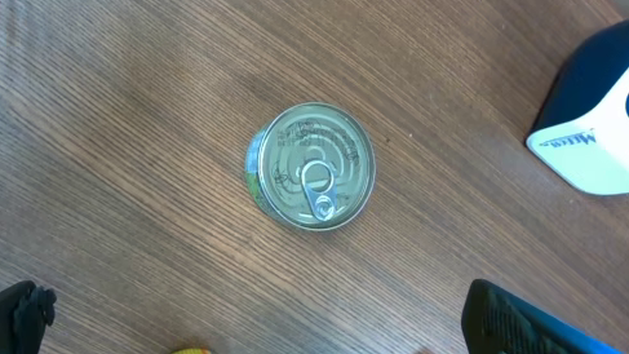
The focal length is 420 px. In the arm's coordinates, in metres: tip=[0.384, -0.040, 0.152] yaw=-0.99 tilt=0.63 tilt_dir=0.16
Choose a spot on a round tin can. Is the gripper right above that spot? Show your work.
Round tin can: pixel (310, 156)
Going straight down, the gripper lands at: (173, 241)
Gap right in the image ≈ 0.075 m
Gap up in the image ≈ 0.051 m
Image right, in the arm's axes = (cos(yaw), sin(yaw)) = (cos(-0.99), sin(-0.99)) = (0.549, -0.836)
Image up, in the arm's axes = (-sin(yaw), cos(yaw)) = (0.836, 0.549)
Move = gap right × image right + gap up × image up = 0.075 × (0.549, -0.836) + 0.051 × (0.836, 0.549) = (0.084, -0.035) m
Target = tip + move = (0.384, -0.040) + (0.084, -0.035) = (0.468, -0.075) m
Distance to move = √(0.084² + (-0.035)²) = 0.091 m
Lined up (within 0.02 m)? 0.091 ≥ 0.02, so no
